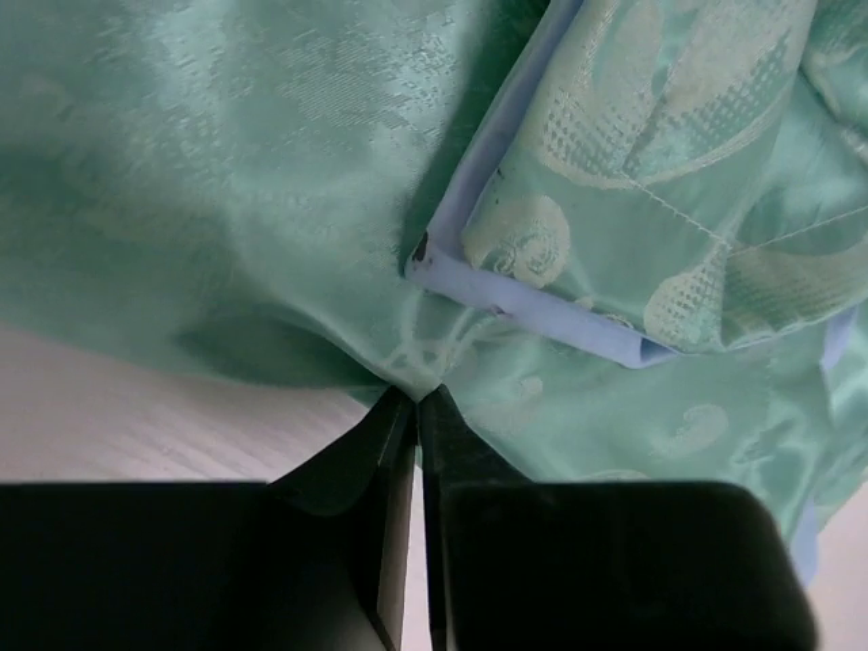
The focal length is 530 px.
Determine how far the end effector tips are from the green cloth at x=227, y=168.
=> 75 millimeters
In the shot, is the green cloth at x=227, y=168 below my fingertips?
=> no
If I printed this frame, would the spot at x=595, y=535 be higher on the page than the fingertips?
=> no
